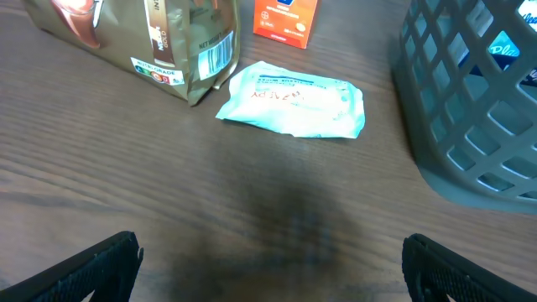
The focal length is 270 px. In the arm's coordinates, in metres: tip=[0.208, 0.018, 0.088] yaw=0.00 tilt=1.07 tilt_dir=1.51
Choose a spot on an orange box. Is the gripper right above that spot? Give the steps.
Orange box: pixel (284, 16)
Going straight down, the gripper lands at: (251, 290)
Error right in the image ≈ 0.020 m
Error up in the image ≈ 0.269 m
Image right, in the arm's axes = (cos(yaw), sin(yaw)) = (cos(0.00), sin(0.00)) = (1.000, 0.000)
Image up, in the arm's axes = (-sin(yaw), cos(yaw)) = (0.000, 1.000)
Move = error right · image right + error up · image up = 0.020 · (1.000, 0.000) + 0.269 · (0.000, 1.000) = (0.020, 0.269) m
New position = tip + move = (0.208, 0.018) + (0.020, 0.269) = (0.228, 0.287) m
Length of the move = √(0.020² + 0.269²) = 0.270 m
Lined up (within 0.02 m)? 0.270 ≥ 0.02, so no
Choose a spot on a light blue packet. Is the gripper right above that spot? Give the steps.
Light blue packet: pixel (303, 105)
Going straight down, the gripper lands at: (251, 290)
Error right in the image ≈ 0.035 m
Error up in the image ≈ 0.140 m
Image right, in the arm's axes = (cos(yaw), sin(yaw)) = (cos(0.00), sin(0.00)) = (1.000, 0.000)
Image up, in the arm's axes = (-sin(yaw), cos(yaw)) = (0.000, 1.000)
Move = error right · image right + error up · image up = 0.035 · (1.000, 0.000) + 0.140 · (0.000, 1.000) = (0.035, 0.140) m
New position = tip + move = (0.208, 0.018) + (0.035, 0.140) = (0.243, 0.158) m
Length of the move = √(0.035² + 0.140²) = 0.144 m
Lined up (within 0.02 m)? 0.144 ≥ 0.02, so no
